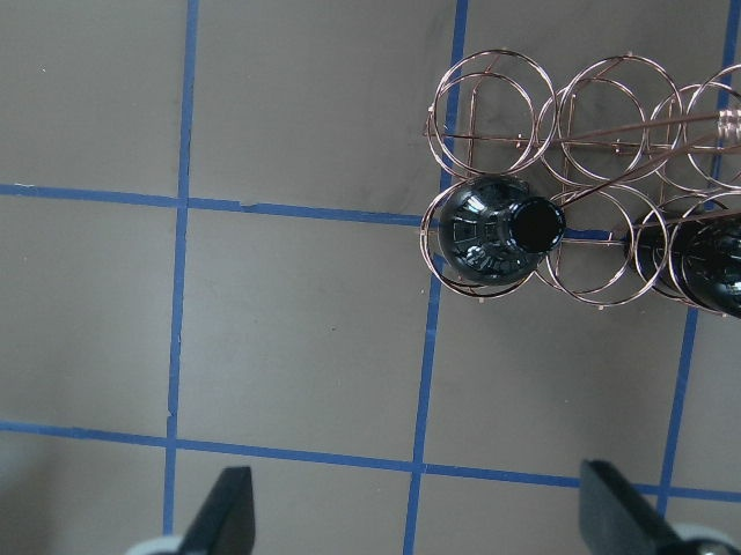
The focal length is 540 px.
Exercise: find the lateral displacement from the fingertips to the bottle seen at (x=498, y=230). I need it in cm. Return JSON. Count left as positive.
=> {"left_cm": -4.9}
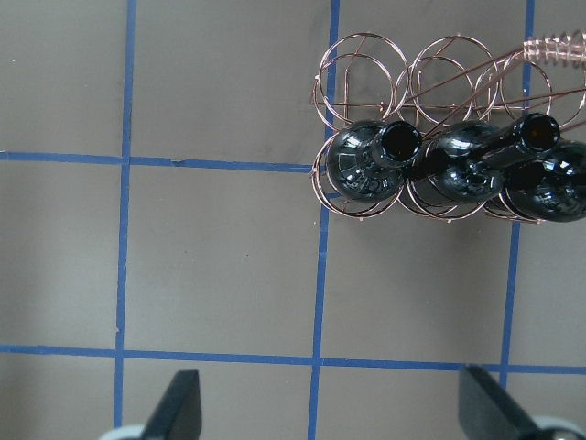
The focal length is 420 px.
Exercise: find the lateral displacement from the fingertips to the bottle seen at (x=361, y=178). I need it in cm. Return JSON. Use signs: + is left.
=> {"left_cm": -4.1}
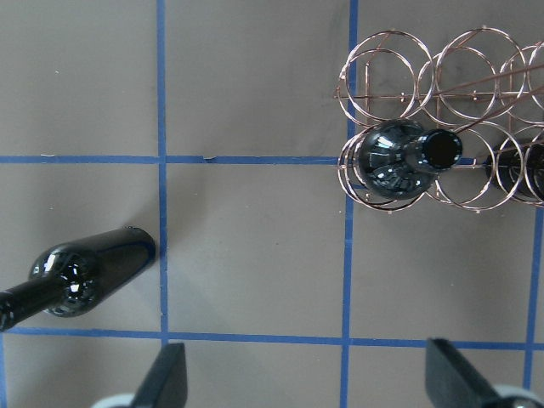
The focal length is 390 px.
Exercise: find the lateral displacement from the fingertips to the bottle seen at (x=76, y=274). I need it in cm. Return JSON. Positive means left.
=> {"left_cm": 19.4}
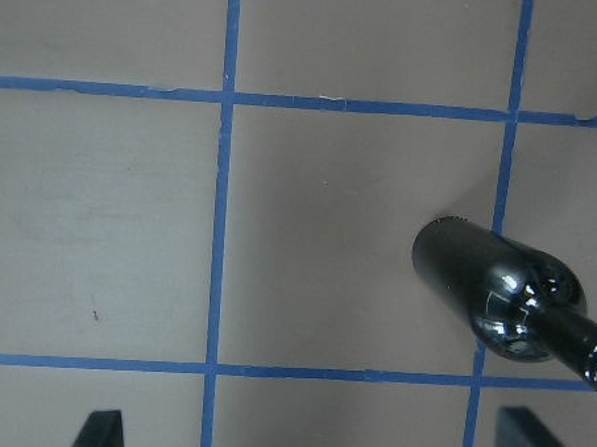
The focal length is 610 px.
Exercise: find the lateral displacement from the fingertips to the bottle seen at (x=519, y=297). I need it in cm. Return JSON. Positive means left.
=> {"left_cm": -14.3}
